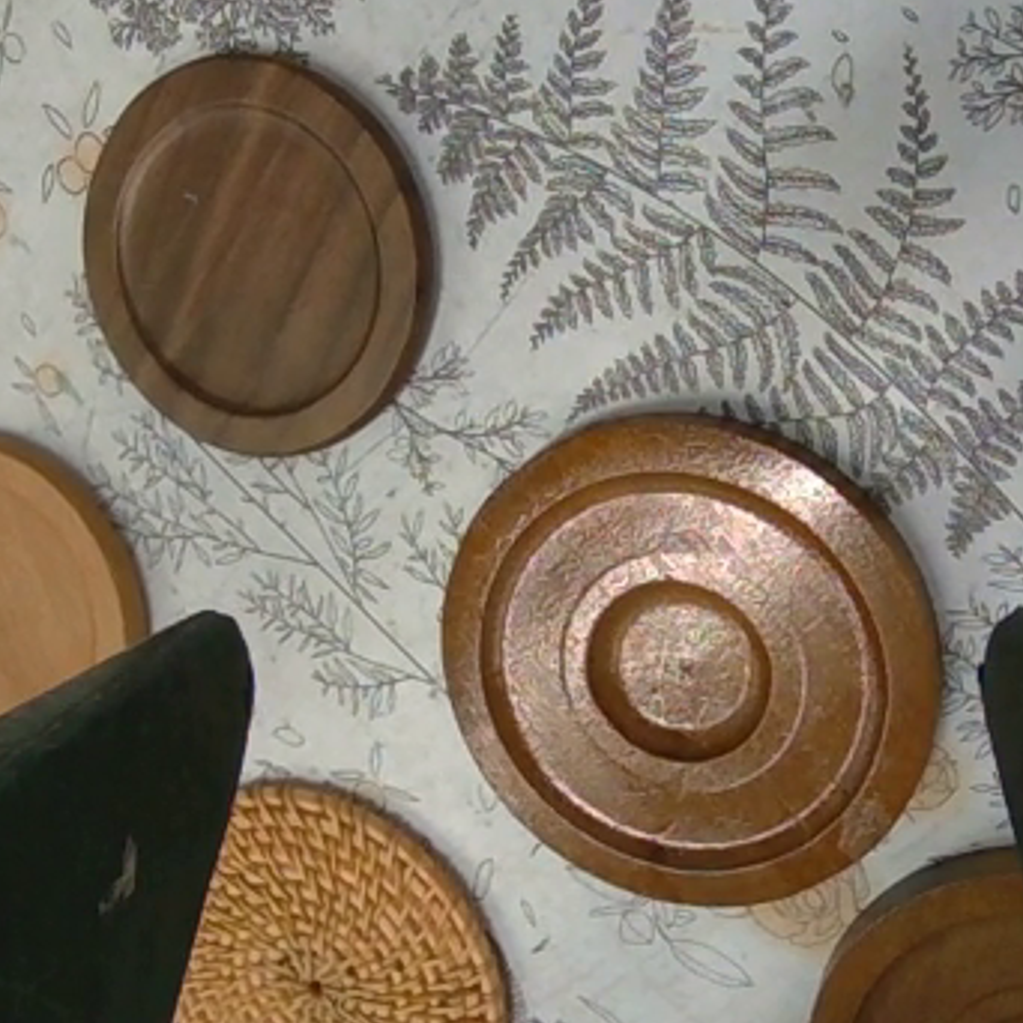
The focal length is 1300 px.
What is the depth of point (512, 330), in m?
0.282
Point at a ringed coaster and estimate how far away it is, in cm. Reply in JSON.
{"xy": [692, 662], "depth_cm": 28.0}
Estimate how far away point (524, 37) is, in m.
0.267
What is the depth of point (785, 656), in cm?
27.1
